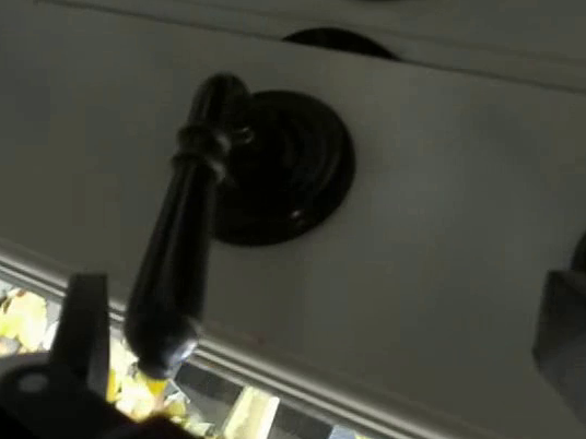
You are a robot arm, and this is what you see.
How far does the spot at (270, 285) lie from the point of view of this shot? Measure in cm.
It's 27.6 cm away.
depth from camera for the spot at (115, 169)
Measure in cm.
Roughly 31.7 cm.
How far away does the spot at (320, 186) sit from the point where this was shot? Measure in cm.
Somewhere near 28.4 cm.
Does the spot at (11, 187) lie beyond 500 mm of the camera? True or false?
False
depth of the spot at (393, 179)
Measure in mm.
That's 291 mm.
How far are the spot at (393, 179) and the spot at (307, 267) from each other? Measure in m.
Close to 0.045 m.
